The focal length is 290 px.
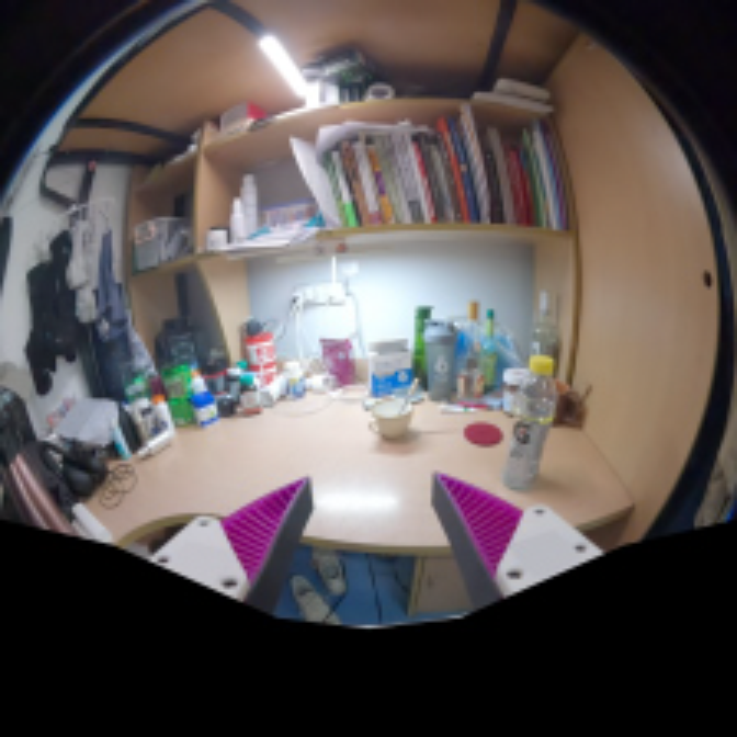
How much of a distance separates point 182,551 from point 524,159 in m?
0.897

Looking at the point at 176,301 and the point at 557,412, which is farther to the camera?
the point at 176,301

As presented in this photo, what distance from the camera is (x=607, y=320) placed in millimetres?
463

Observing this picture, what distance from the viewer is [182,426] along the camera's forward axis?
701mm

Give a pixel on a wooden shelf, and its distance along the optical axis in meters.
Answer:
(396, 231), 0.604 meters

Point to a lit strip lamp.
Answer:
(287, 67)

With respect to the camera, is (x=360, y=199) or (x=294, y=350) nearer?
(x=360, y=199)

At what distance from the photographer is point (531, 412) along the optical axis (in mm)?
391

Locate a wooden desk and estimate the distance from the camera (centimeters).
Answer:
(363, 495), 46.9 centimeters

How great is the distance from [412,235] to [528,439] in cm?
54.8

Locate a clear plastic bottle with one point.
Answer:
[528, 432]

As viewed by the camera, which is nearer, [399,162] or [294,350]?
[399,162]

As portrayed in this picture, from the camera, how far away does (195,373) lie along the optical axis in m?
0.760

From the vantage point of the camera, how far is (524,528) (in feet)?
0.262

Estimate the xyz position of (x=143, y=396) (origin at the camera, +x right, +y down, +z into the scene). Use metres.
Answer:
(-0.641, 0.083, 0.615)

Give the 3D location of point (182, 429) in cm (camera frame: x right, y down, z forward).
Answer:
(-54.1, 18.0, 68.6)

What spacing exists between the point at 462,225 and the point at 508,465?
50.9 centimetres

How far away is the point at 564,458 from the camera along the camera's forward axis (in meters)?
0.486

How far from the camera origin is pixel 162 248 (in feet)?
2.148

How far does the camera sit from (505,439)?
598mm

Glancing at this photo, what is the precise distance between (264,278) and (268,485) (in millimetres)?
820
